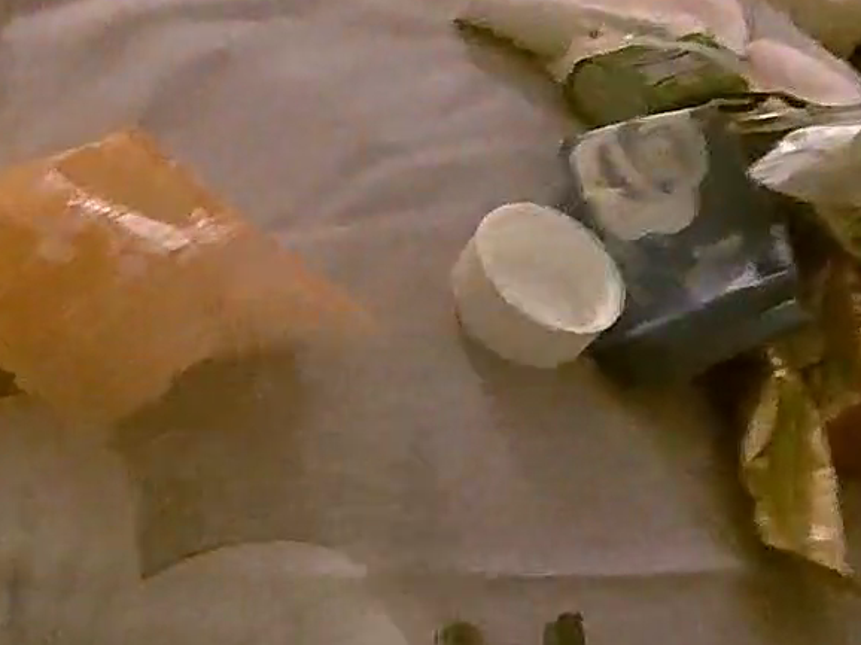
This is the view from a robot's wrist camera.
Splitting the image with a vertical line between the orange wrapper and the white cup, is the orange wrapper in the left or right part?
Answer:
Left
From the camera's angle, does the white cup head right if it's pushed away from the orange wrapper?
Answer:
Yes
